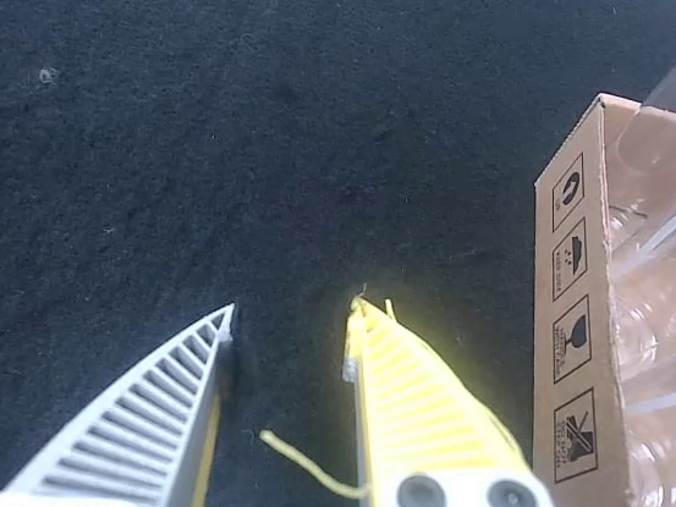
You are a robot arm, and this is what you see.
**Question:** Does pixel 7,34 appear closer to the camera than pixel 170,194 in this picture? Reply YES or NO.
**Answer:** NO

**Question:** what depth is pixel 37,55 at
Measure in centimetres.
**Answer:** 24.3 cm

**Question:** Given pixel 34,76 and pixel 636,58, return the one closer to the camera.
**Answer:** pixel 34,76

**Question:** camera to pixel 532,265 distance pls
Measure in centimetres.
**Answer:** 20.4 cm

